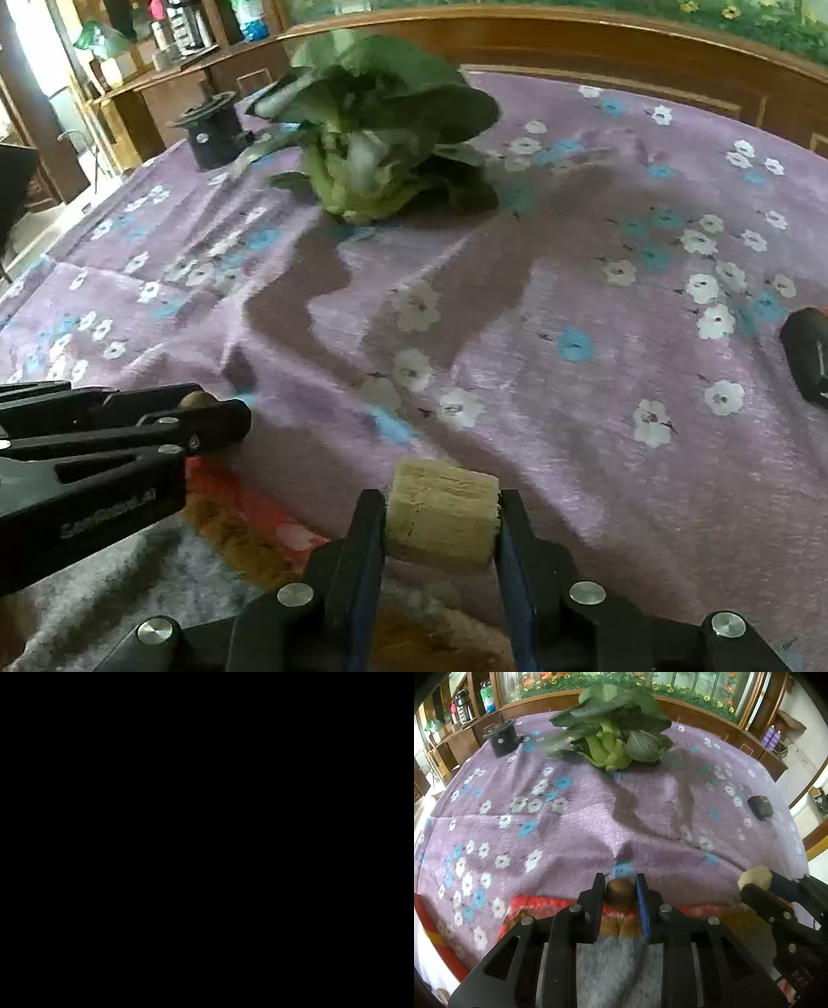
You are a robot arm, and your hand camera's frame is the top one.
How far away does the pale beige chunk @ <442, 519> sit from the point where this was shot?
10.7cm

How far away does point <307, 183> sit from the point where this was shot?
33.7cm

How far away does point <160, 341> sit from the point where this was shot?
25.2cm

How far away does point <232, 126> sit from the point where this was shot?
40.7cm

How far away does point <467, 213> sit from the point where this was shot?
27.8cm

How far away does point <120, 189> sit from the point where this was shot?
43.9cm

